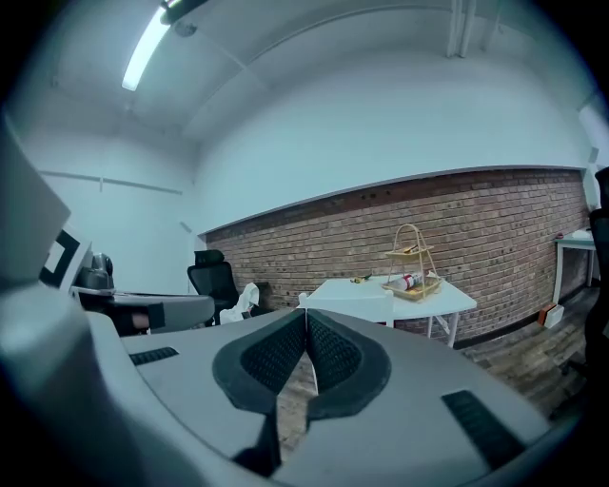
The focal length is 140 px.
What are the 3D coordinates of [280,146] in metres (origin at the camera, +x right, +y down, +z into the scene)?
(-0.245, -0.894, 1.214)

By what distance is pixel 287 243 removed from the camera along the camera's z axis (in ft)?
4.381

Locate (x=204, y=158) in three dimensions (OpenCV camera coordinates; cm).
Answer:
(-166.3, -134.4, 188.8)

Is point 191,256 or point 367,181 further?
point 191,256

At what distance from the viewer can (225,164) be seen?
1.589m

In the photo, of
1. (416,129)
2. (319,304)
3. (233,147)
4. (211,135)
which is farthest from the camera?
(211,135)

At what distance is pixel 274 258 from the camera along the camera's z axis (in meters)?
1.405

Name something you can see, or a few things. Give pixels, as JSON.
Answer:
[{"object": "gold wire stand", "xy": [410, 262]}]

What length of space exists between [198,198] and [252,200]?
1.292m

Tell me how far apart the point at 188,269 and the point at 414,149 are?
198.3 centimetres

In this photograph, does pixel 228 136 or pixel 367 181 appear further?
pixel 228 136

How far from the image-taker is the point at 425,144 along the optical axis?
70.8cm

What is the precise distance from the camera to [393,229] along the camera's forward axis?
950 mm

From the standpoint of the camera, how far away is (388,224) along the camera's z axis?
96.4cm

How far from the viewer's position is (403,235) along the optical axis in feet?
3.017

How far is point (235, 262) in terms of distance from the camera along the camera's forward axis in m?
1.676

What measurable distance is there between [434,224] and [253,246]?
5.401ft

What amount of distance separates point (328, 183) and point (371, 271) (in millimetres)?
734
